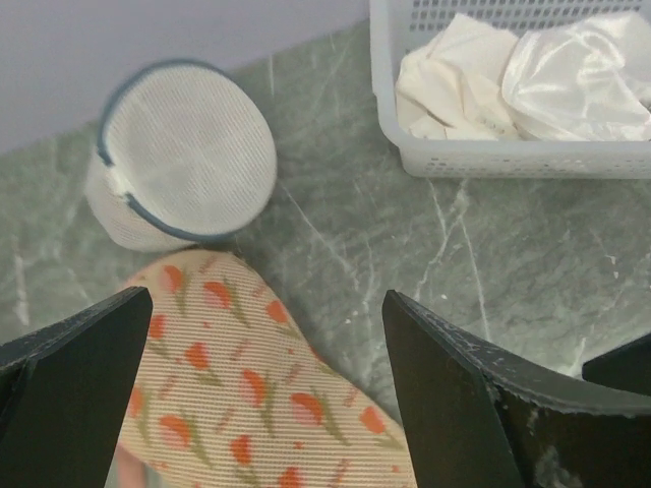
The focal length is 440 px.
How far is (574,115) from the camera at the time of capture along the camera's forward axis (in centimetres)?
44.6

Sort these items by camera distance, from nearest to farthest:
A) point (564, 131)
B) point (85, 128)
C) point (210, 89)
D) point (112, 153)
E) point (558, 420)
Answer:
point (558, 420), point (112, 153), point (210, 89), point (564, 131), point (85, 128)

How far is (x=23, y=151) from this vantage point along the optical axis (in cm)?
49.0

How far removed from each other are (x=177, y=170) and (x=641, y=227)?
0.442 metres

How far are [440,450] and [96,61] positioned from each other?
0.515 meters

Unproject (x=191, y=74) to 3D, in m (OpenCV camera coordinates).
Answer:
(-0.119, -0.150, 0.380)

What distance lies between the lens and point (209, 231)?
368 millimetres

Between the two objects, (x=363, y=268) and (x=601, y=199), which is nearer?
(x=363, y=268)

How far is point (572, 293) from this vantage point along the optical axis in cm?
42.6

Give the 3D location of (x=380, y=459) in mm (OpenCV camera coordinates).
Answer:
(40, 158, 324)

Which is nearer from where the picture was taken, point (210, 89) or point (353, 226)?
point (210, 89)

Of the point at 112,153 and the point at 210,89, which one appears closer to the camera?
the point at 112,153

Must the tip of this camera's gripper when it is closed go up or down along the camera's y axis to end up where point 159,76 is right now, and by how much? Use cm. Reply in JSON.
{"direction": "up", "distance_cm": 16.0}

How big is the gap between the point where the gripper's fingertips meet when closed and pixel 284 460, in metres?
0.220

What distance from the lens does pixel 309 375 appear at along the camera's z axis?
34.8cm

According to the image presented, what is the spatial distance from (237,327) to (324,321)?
0.294 feet

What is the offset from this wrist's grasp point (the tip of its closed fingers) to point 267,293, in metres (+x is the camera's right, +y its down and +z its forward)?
(-0.030, 0.024, 0.225)

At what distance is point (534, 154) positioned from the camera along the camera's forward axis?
0.366 m

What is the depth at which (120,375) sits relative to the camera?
0.119 m

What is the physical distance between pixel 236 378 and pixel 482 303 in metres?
0.236

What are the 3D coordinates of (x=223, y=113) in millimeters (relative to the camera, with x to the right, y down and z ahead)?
(-95, -122, 401)

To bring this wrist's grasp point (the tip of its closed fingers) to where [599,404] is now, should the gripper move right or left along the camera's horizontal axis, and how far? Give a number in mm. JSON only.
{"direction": "right", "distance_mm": 55}

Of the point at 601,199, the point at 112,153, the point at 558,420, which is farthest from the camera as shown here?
the point at 601,199

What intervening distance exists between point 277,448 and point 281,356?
0.068 meters

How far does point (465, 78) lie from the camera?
44.5 cm

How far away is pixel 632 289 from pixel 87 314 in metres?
0.469

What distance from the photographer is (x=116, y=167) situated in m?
0.326
